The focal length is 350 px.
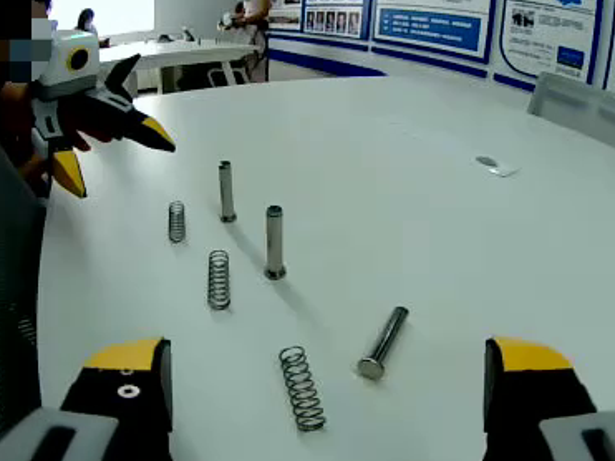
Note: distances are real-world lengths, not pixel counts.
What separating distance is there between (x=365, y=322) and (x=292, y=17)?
13.766 feet

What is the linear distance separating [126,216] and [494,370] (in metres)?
0.342

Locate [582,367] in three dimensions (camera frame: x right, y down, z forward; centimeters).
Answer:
(19.1, 10.8, 17.9)

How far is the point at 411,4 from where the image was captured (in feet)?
7.291

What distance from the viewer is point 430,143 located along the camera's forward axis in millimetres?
553

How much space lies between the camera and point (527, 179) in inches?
17.66

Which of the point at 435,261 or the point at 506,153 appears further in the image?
the point at 506,153

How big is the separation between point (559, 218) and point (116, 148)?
634 mm

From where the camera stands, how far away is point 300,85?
91.6 cm

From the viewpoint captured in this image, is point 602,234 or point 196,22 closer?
point 602,234

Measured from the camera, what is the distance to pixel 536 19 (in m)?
1.486

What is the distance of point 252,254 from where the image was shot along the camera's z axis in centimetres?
29.1

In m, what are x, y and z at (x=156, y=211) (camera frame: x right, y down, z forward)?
(-0.156, -0.016, 0.339)

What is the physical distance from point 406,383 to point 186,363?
0.132 m

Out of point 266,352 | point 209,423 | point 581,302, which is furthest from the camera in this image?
point 581,302

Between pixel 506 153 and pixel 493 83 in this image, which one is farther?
pixel 493 83

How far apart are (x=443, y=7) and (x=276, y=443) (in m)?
2.702

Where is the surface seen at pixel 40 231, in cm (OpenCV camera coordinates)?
(-29.2, 1.4, 30.3)

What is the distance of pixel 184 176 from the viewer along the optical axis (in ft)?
1.335

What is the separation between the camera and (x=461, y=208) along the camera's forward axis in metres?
0.371

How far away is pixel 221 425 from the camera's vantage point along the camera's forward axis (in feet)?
0.540

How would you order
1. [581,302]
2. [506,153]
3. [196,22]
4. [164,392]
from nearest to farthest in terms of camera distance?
[164,392] < [581,302] < [506,153] < [196,22]

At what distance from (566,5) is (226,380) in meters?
2.300
